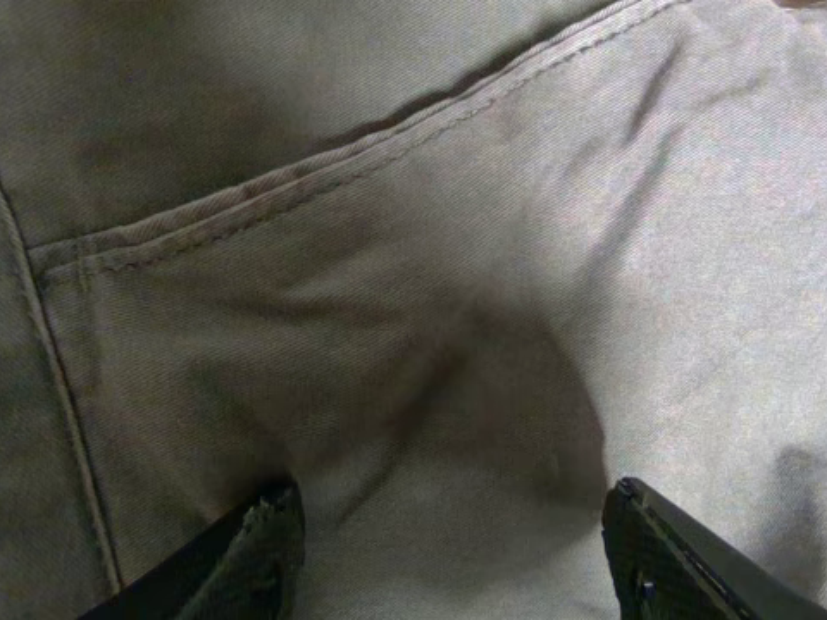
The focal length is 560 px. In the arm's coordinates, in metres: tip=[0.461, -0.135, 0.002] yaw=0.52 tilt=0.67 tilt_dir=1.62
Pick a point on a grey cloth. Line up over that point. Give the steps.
Grey cloth: at (640, 269)
Spot straight below the gripper: (427, 494)
Offset right in the picture: about 0.050 m
Offset up in the picture: about 0.046 m
Picture right, in the arm's axes = (cos(yaw), sin(yaw)) = (cos(0.52), sin(0.52)) = (0.868, 0.497)
Picture up, in the arm's axes = (-sin(yaw), cos(yaw)) = (-0.497, 0.868)
Move = offset right * picture right + offset up * picture up = 0.050 * (0.868, 0.497) + 0.046 * (-0.497, 0.868) = (0.021, 0.065) m
Target = tip + move = (0.461, -0.135) + (0.021, 0.065) = (0.482, -0.070) m
Distance to move = sqrt(0.021^2 + 0.065^2) = 0.068 m
Lined up before the move (within 0.02 m)? 0.068 >= 0.02, so no
